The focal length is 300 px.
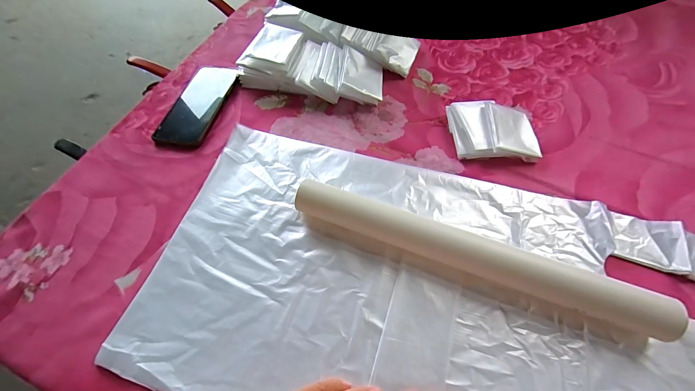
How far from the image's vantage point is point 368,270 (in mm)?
316

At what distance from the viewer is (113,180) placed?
0.395 meters

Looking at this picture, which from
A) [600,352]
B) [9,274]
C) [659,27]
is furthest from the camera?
[659,27]

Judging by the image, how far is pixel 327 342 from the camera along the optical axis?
0.929 ft

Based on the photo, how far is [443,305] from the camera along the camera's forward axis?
0.294 meters

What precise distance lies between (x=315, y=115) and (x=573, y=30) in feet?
1.524

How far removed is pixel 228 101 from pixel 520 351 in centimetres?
47.8

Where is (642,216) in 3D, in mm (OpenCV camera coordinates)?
(327, 24, 331)

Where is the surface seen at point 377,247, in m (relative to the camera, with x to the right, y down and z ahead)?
(0.032, 0.057, 0.326)

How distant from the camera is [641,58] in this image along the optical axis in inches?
18.14

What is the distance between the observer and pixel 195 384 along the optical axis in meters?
0.271

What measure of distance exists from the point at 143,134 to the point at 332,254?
0.334 meters

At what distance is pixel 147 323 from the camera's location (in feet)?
0.989

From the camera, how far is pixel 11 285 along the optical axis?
1.079ft

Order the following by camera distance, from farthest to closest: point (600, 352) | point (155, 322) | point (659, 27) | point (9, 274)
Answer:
point (659, 27) → point (9, 274) → point (155, 322) → point (600, 352)

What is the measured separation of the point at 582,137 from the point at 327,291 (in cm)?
38.4

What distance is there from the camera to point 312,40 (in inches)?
18.12

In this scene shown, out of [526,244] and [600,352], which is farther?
[526,244]

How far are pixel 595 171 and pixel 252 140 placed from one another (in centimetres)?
43.8

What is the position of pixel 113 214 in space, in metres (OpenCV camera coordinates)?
(-0.287, 0.023, 0.366)

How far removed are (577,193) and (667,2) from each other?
1.498 ft

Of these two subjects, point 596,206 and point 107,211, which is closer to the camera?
point 596,206

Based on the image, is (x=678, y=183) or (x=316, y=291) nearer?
(x=316, y=291)
